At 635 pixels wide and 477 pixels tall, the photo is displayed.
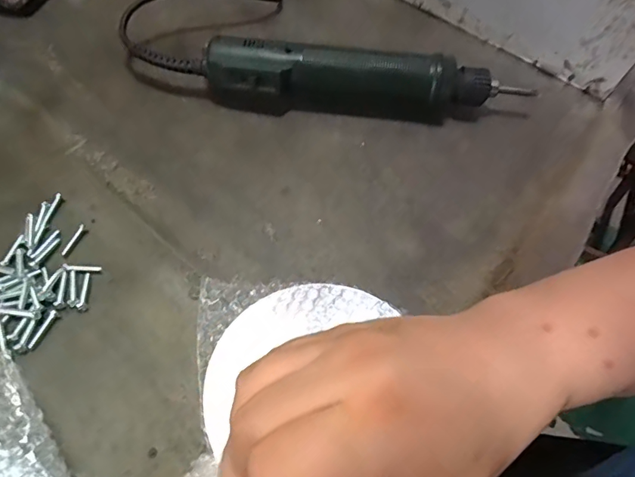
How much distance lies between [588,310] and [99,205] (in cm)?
28.8

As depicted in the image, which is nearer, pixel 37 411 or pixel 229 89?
pixel 37 411

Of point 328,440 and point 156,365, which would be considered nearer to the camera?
point 328,440

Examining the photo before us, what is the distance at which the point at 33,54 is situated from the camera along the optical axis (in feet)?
1.205

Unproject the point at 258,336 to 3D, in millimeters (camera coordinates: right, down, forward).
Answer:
(-31, 52, 232)

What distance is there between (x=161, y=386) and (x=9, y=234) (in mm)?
145

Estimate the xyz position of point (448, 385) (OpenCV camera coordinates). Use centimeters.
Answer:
(4.4, 4.9, 14.6)

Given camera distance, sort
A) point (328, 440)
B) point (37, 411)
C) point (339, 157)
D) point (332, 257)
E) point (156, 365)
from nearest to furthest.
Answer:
point (328, 440)
point (37, 411)
point (156, 365)
point (332, 257)
point (339, 157)

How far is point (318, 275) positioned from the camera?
0.275 m

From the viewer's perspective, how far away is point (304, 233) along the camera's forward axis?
0.291 m

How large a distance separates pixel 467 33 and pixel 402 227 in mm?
239

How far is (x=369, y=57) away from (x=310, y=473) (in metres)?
0.290

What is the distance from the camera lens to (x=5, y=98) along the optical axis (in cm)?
34.1

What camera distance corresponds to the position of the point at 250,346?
0.747ft

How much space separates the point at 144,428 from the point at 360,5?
1.332ft

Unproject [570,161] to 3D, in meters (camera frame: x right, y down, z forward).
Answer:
(0.199, -0.060, 0.344)

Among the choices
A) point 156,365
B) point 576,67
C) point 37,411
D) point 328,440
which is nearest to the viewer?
point 328,440

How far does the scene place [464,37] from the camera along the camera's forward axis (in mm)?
419

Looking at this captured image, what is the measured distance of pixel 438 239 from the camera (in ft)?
0.969

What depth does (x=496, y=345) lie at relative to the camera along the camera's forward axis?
171mm

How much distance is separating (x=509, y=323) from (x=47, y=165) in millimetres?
309

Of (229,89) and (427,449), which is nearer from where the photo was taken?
(427,449)

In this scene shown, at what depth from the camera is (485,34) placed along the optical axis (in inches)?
16.26
